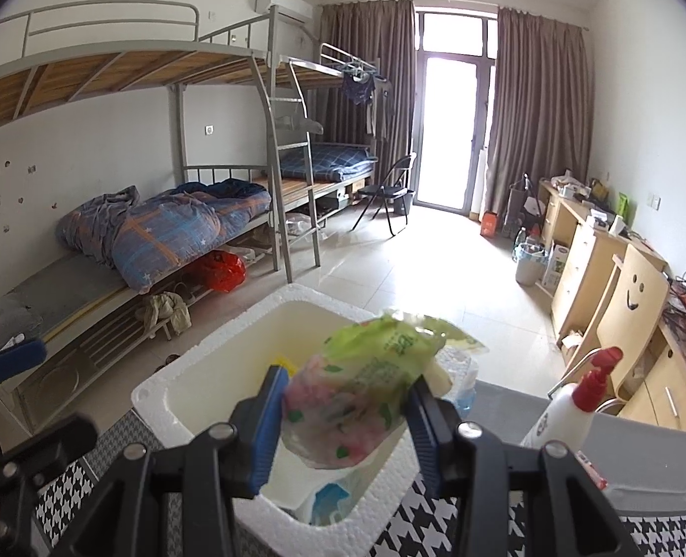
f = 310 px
is the surface at (295, 144) more distant from the lens than the foam box at (185, 384)
Answer: yes
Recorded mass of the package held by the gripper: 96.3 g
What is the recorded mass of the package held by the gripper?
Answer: 96.3 g
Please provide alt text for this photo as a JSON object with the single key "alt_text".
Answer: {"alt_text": "A robotic gripper holds a green and pink plastic package over a white foam box in a dormitory room with bunk beds and wooden desks."}
Of the surface at (521, 383) and the green pack at (358, 389), which one is farther from the camera?
Answer: That's the surface at (521, 383).
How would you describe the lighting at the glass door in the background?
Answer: Very bright and overexposed
State how much farther from the camera the surface at (573, 147) is than the spray bottle at (572, 408).
Answer: The surface at (573, 147) is farther by 2.24 m.
What's the depth of the surface at (383, 68) in this frame?
Answer: I'd say 2.95 m.
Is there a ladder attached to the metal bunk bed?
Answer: Yes, a metal ladder is attached to the bunk bed.
